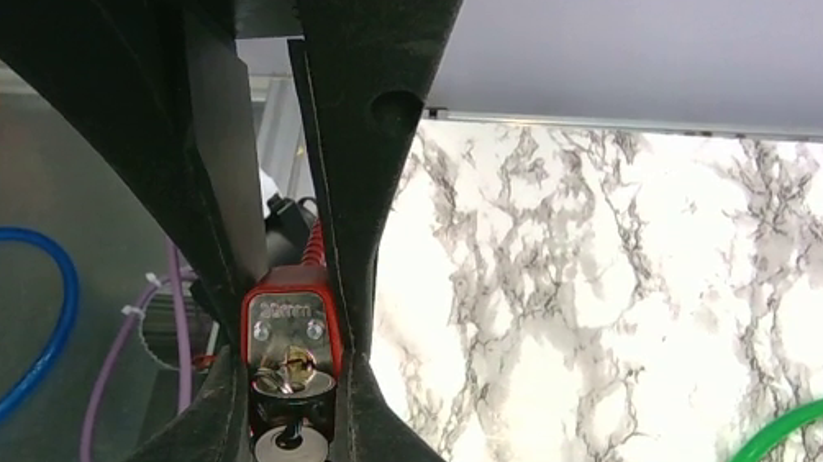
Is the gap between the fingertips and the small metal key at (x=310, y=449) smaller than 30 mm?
no
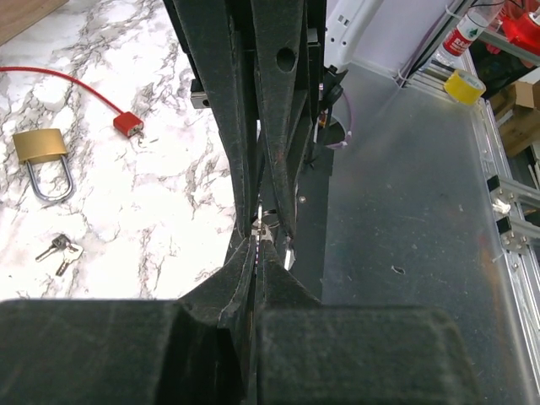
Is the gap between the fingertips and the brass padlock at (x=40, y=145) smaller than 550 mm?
yes
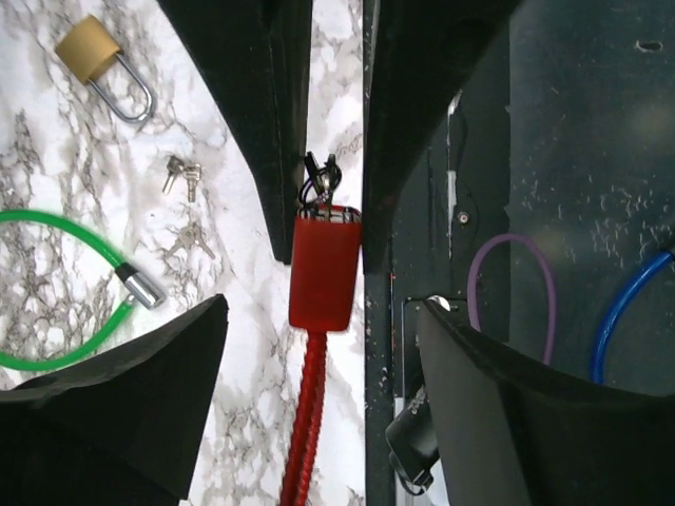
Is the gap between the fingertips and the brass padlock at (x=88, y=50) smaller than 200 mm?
no
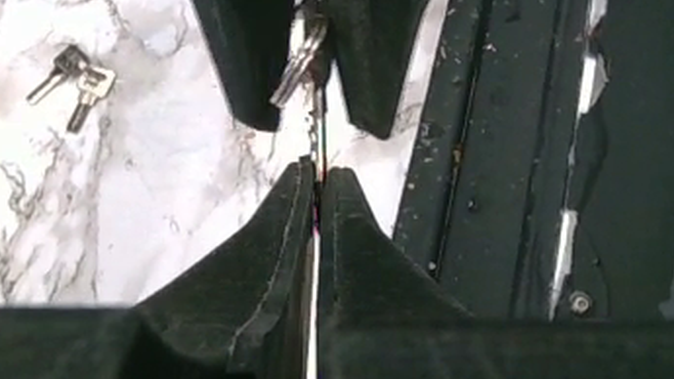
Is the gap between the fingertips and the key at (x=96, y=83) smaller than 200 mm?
no
